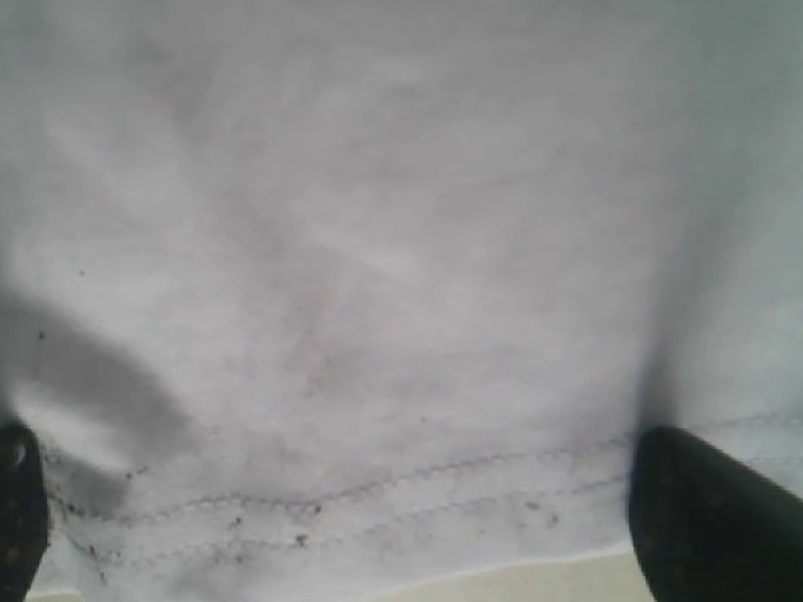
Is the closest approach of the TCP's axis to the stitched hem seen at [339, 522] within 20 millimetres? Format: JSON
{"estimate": true}

